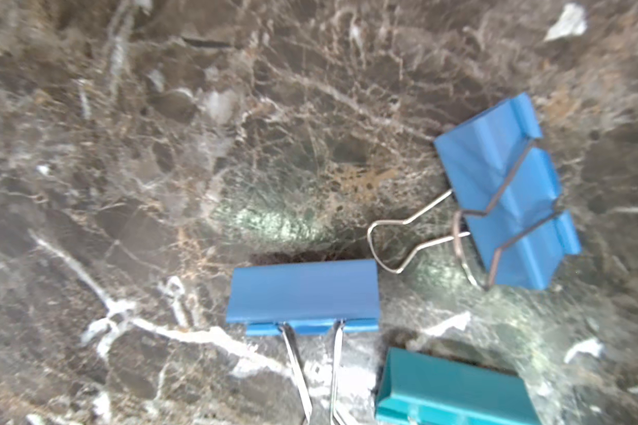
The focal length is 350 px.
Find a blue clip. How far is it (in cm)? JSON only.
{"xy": [504, 189], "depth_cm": 9.8}
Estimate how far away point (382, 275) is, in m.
0.128
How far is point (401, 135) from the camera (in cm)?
11.6
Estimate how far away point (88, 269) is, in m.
0.145
